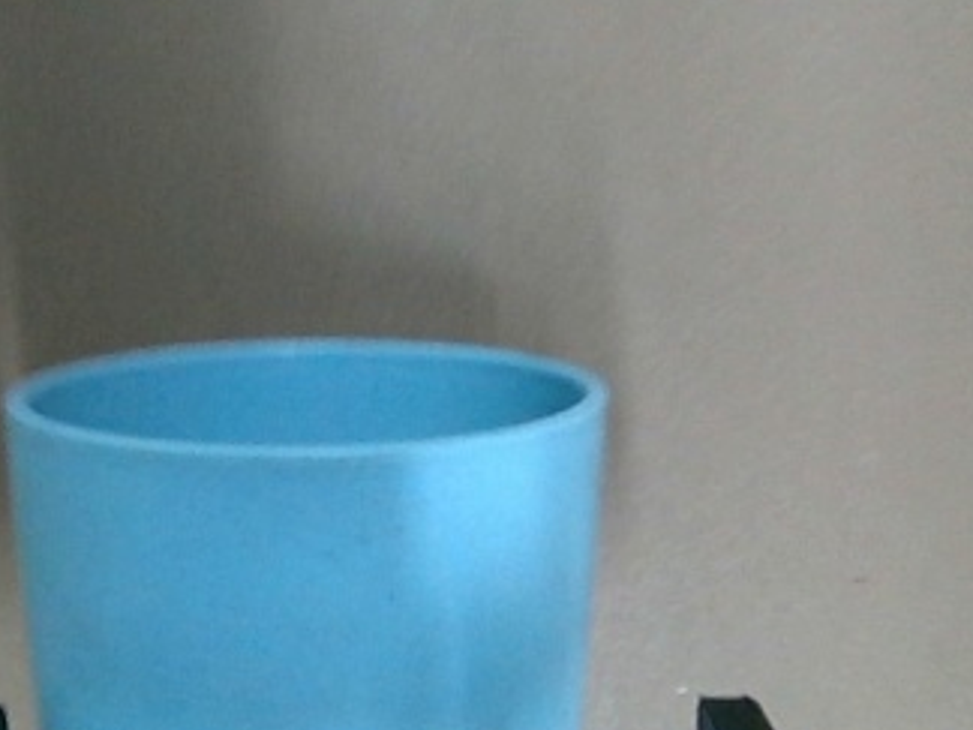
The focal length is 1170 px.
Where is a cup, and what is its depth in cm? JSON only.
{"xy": [310, 551], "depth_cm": 13.7}
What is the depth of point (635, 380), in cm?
20.2
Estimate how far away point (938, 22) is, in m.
0.21
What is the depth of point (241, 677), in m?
0.14
